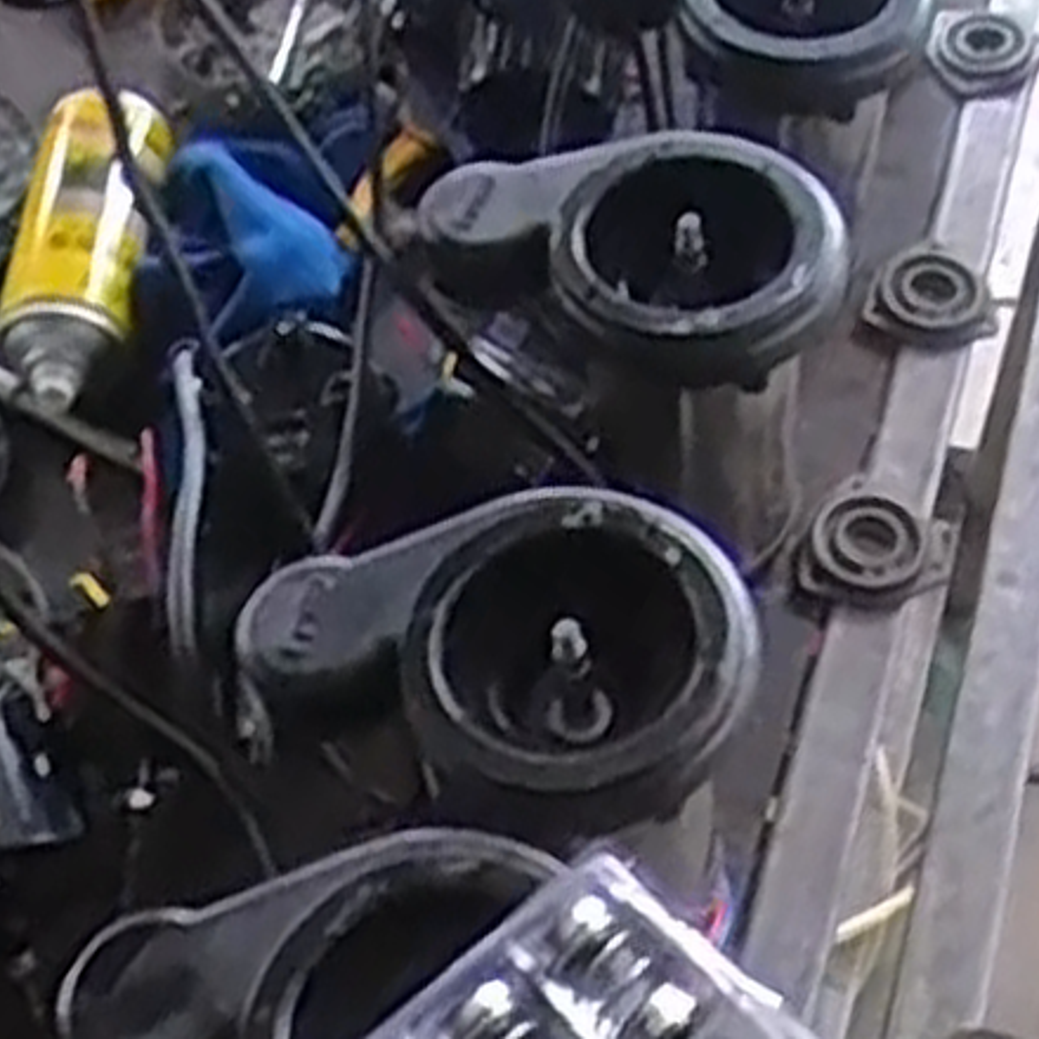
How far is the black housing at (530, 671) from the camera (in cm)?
61.0
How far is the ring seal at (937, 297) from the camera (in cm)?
92.3
